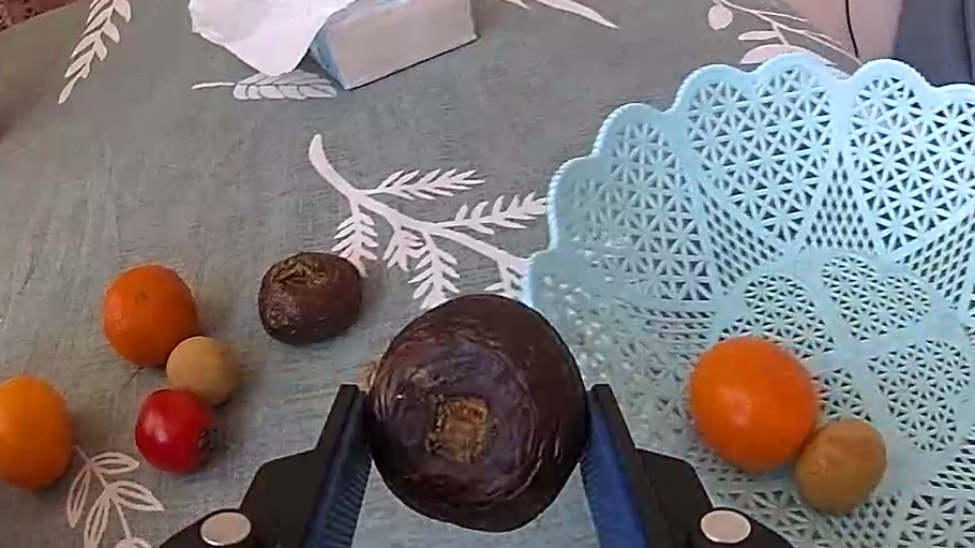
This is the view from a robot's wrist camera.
**Question:** To get to the pale blue lattice basket at (x=944, y=269) in this view, which way must the dark fruit at (x=474, y=410) slide, left or right?
**Answer:** Right.

**Question:** Would a person carrying the pale blue lattice basket at (x=944, y=269) over to the tissue box at (x=414, y=13) have to move it toward the right or the left side of the photo?
**Answer:** Left.

**Question:** Which direction on screen, down or up, brings the dark fruit at (x=474, y=410) to the pale blue lattice basket at (x=944, y=269)?
**Answer:** Up.

**Question:** Is the dark fruit at (x=474, y=410) narrow enough for a 1 inch grip?
**Answer:** Nope.

